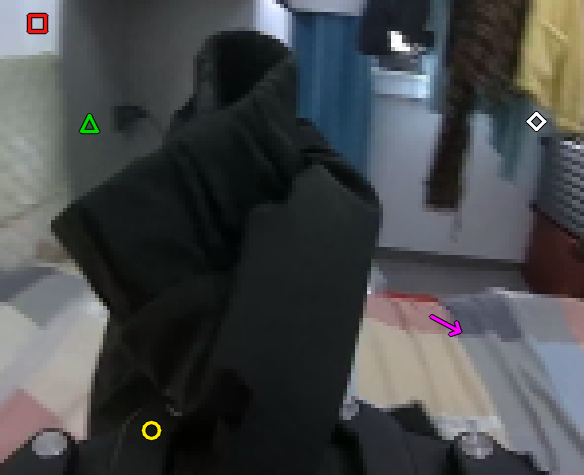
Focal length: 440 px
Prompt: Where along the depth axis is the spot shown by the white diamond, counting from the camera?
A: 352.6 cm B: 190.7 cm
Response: B

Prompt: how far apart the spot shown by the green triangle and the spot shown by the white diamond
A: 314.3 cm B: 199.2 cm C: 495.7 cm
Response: B

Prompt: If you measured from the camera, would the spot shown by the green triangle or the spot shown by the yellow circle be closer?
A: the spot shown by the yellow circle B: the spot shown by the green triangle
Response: A

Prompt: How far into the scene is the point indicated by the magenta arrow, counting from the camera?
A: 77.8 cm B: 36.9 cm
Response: A

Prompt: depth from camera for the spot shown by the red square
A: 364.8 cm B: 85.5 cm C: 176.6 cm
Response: B

